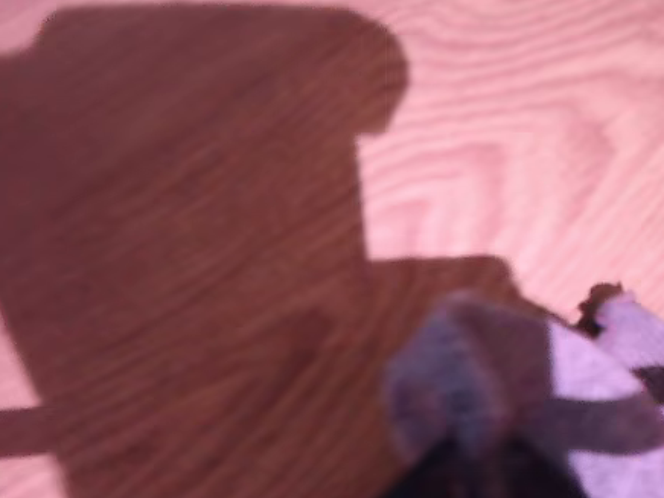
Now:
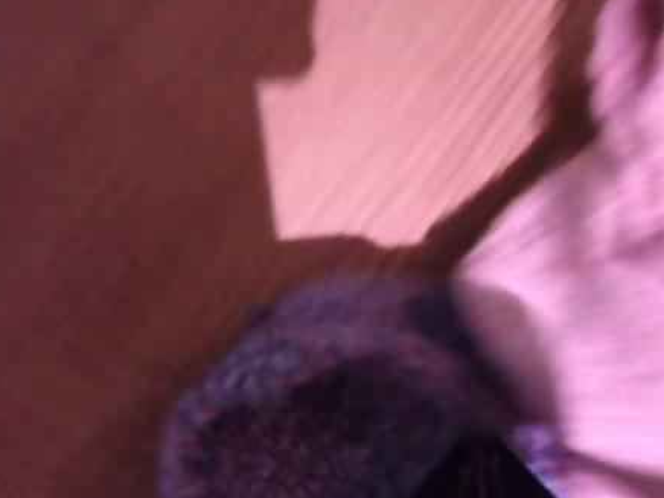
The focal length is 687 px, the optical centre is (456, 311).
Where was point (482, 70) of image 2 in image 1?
out of view
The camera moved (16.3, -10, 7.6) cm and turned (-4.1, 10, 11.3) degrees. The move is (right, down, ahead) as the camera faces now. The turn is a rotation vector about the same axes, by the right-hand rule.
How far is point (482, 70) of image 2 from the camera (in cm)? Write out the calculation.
In image 1: out of view, so can't triangulate
Estimated depth ~ 16.4 cm
